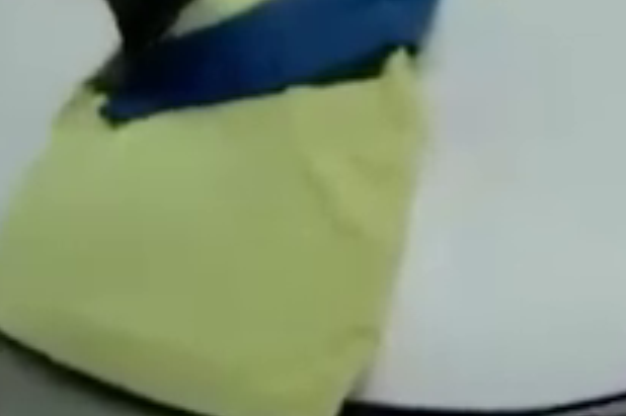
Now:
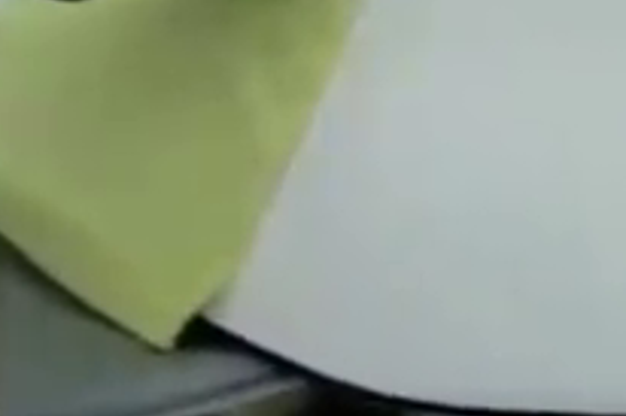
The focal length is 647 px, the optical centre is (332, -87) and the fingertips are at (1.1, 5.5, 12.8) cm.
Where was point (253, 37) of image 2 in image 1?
[331, 158]
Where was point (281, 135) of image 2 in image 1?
[383, 232]
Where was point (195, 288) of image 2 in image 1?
[334, 378]
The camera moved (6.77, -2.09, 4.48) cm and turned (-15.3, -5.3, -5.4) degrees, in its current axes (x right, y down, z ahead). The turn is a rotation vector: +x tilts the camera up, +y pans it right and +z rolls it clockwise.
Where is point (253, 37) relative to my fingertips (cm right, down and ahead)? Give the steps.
Same point in image 1: (331, 158)
Lens distortion: small
Without the rotation = (331, 158) rotated by (15.3, 5.3, 5.4) degrees = (376, -23)
Shift in x = 376 - 253 = 123 px
Pixels from centre = 376 - 332 = 44 px
Depth = (focal length · move right - pixels from centre · move ahead) / shift = (647 · 6.77 - 44 · 4.48) / 123 = (4380.19 - 197.12) / 123 = 4183.07 / 123 = 34.0 cm
Right of the camera ≈ -4.2 cm
Down from the camera ≈ 6.7 cm
Offset = (right, down, depth) - fingertips = (-4.2, 6.7, 34.0) - (1.1, 5.5, 12.8) = (-5.3, 1.2, 21.2) cm
Between the fingers? no
